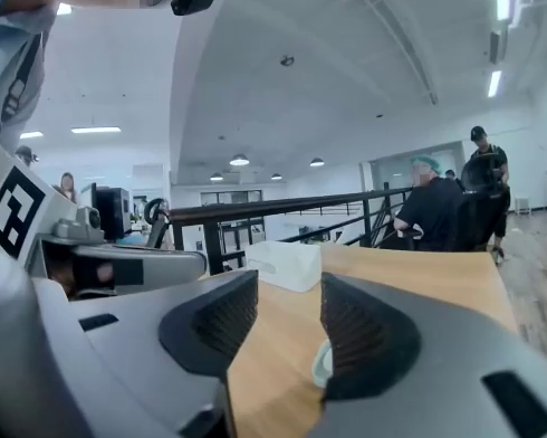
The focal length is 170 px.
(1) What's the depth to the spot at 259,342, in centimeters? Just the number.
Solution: 27.7
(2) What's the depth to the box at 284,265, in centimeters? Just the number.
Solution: 45.6
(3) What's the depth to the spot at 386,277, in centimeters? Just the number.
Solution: 39.5
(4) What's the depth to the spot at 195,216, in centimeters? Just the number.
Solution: 62.7
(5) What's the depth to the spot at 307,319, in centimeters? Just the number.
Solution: 32.3
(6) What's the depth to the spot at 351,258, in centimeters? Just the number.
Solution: 57.9
